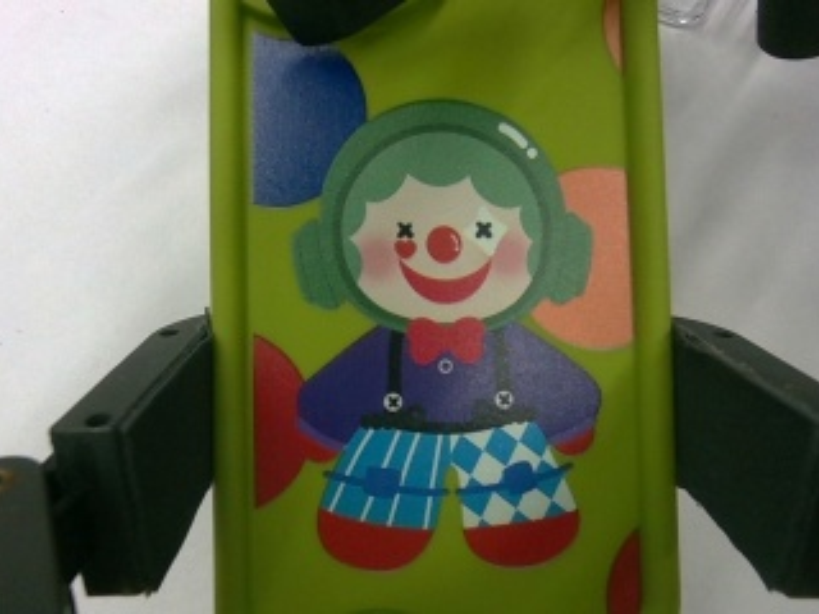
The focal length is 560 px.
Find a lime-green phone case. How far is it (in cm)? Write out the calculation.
Pixel: (441, 300)
Edges: (213, 306), (669, 306)
Apparent span = 669 - 213 = 456 px
Real span ~ 6.7 cm
Distance from the camera = focal length * real span / apparent span = 560 * 6.7 / 456 = 8.2 cm
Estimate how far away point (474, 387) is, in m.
0.08
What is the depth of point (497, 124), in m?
0.08
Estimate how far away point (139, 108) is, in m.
0.21
